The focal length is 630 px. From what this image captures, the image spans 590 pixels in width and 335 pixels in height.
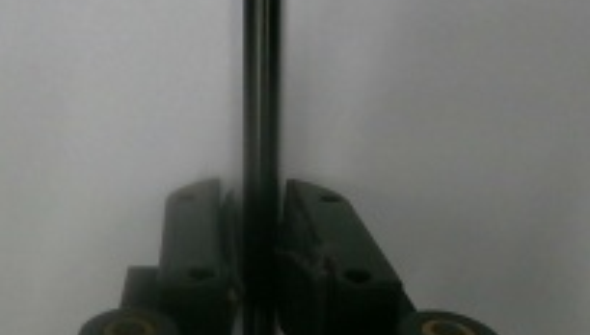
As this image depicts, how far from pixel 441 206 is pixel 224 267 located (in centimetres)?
5.3

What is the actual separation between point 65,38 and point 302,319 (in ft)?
0.19

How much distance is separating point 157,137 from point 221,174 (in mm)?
12

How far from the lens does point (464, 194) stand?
4.50 inches

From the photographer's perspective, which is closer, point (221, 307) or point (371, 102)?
point (221, 307)

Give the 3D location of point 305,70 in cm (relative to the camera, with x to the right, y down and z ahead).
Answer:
(0.1, -1.6, 10.6)

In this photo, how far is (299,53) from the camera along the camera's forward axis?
0.347ft

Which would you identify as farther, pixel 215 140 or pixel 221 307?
pixel 215 140

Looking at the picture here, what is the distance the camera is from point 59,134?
0.328ft

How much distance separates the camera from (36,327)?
103mm

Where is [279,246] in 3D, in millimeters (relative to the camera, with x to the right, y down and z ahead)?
(-2, 11, 89)

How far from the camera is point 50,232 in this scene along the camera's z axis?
102 millimetres

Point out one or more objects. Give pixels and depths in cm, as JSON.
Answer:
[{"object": "stick", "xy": [261, 151], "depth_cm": 10.0}]

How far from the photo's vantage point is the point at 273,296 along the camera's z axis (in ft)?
0.29

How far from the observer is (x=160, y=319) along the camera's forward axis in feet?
0.22

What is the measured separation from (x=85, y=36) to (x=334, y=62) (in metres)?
0.04

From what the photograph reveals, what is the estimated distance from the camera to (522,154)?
0.377 ft
